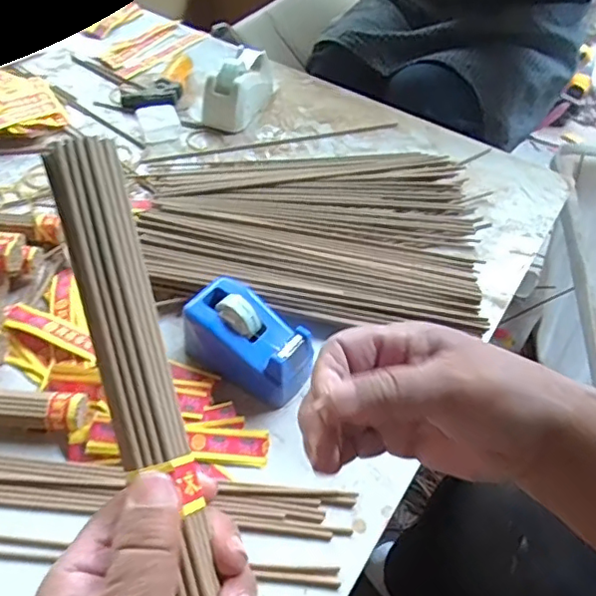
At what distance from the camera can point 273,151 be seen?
0.664m

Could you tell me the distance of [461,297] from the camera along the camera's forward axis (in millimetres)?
511

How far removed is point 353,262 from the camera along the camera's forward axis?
531mm

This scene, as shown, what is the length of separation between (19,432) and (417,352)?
0.299 metres

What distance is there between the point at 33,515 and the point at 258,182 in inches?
14.62

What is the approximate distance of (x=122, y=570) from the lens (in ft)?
0.604

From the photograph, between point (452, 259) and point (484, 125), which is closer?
point (452, 259)

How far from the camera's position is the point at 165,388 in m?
0.221

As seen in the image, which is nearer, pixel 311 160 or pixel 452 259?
pixel 452 259

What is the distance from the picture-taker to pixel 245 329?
1.411ft

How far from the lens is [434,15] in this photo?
0.943 meters

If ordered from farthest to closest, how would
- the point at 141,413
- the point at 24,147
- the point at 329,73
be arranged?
1. the point at 329,73
2. the point at 24,147
3. the point at 141,413

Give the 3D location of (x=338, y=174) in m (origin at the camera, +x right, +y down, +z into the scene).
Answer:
(0.044, -0.134, 0.622)

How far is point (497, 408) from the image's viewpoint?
0.237m

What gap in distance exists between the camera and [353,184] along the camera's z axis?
0.604 metres

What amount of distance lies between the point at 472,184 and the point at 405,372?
0.458 m

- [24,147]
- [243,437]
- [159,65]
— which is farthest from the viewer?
[159,65]

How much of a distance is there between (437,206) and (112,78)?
45.3 cm

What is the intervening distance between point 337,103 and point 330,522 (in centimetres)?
54.7

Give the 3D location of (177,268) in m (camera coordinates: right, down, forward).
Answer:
(-0.103, -0.025, 0.491)

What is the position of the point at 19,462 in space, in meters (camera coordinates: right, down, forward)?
(-0.191, 0.113, 0.392)

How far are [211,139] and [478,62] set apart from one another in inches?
15.74

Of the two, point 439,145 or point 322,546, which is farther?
point 439,145
